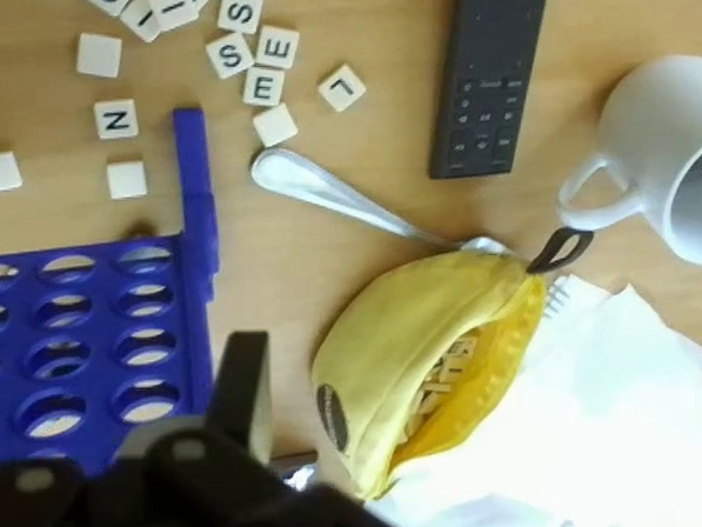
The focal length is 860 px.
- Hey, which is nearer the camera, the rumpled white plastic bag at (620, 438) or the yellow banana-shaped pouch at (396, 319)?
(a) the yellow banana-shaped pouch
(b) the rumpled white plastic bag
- (a)
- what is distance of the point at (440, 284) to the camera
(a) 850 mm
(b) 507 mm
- (b)
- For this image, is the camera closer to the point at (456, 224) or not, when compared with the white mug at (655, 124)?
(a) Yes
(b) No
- (b)
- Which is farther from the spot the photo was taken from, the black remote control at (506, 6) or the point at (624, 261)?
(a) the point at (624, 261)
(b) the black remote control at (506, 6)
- (a)
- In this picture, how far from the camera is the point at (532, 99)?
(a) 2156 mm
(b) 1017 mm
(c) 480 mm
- (c)
